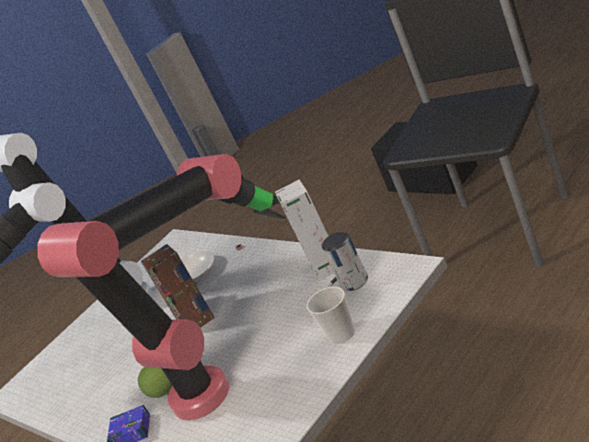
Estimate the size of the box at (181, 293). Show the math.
Physical size ≈ 21.2 cm
Endpoints: (155, 251), (201, 327)
Apparent size = √((201 - 155)² + (327 - 251)²) = 89 px
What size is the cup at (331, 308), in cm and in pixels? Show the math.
Physical size ≈ 11.4 cm
Endpoints: (319, 291), (351, 336)
Apparent size = √((351 - 319)² + (336 - 291)²) = 55 px
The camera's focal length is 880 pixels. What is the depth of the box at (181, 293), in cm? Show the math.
Distance = focal length × physical size / apparent size = 880 × 21.2 / 89 = 209.6 cm
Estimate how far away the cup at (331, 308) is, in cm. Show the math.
Distance = focal length × physical size / apparent size = 880 × 11.4 / 55 = 182.4 cm
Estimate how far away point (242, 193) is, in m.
2.032
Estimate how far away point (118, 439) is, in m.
1.822
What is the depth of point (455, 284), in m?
2.974
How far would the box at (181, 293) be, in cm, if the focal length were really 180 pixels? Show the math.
Distance = focal length × physical size / apparent size = 180 × 21.2 / 89 = 42.9 cm
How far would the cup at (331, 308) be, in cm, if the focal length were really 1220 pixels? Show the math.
Distance = focal length × physical size / apparent size = 1220 × 11.4 / 55 = 252.9 cm
